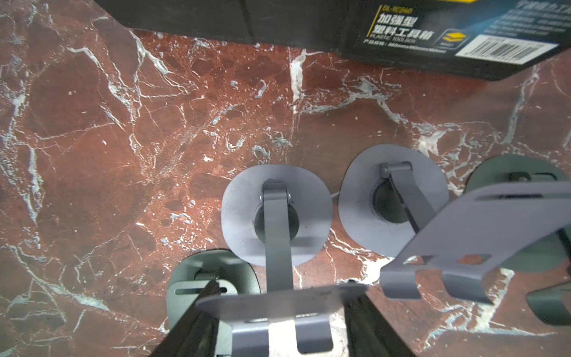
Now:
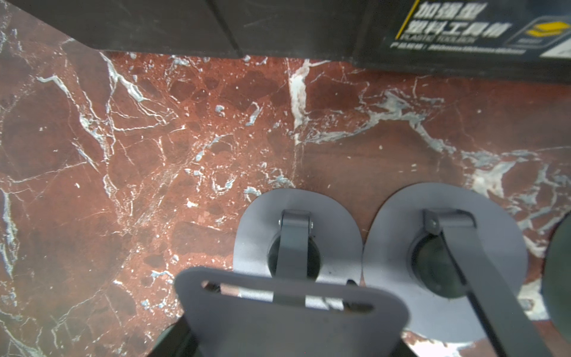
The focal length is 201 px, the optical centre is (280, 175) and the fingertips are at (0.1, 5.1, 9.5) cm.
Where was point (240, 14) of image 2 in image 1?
[261, 9]
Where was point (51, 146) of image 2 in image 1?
[79, 108]
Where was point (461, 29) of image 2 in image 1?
[406, 33]
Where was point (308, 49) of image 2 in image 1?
[306, 41]
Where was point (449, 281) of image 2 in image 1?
[397, 211]
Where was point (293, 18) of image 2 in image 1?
[298, 16]
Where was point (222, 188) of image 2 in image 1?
[233, 146]
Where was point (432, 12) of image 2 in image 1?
[387, 20]
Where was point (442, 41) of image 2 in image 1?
[396, 41]
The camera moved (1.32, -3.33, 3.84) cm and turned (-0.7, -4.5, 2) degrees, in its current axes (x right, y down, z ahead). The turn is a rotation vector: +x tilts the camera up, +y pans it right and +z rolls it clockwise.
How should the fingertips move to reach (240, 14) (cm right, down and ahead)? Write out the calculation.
Match in image 1: (261, 9)
Lens distortion: small
With the camera's turn undone = (261, 9) rotated by (0.7, 4.5, -2) degrees = (271, 6)
Disparity in x = 271 − 240 = 31 px
Pixels from centre = 271 − 280 = -9 px
Depth = (focal length × move right − pixels from centre × move ahead) ÷ disparity = (201 × 1.32 − (-9) × 3.84) ÷ 31 = (265.32 − (-34.56)) ÷ 31 = 299.88 ÷ 31 = 9.7 cm
Right of the camera ≈ -1.9 cm
Down from the camera ≈ -7.3 cm
From the fingertips = (right, down, depth) − fingertips = (-1.9, -7.3, 9.7) − (0.1, 5.1, 9.5) = (-2.0, -12.4, 0.2) cm
Between the fingers? no
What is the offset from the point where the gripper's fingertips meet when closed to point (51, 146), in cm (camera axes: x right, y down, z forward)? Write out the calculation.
Match in image 1: (79, 108)
Lens distortion: small
With the camera's turn undone = (79, 108) rotated by (0.7, 4.5, -2) degrees = (106, 116)
Disparity in x = 106 − 51 = 55 px
Pixels from centre = 106 − 280 = -174 px
Depth = (focal length × move right − pixels from centre × move ahead) ÷ disparity = (201 × 1.32 − (-174) × 3.84) ÷ 55 = (265.32 − (-668.16)) ÷ 55 = 933.48 ÷ 55 = 17.0 cm
Right of the camera ≈ -19.4 cm
Down from the camera ≈ -2.3 cm
From the fingertips = (right, down, depth) − fingertips = (-19.4, -2.3, 17.0) − (0.1, 5.1, 9.5) = (-19.5, -7.4, 7.5) cm
Between the fingers? no
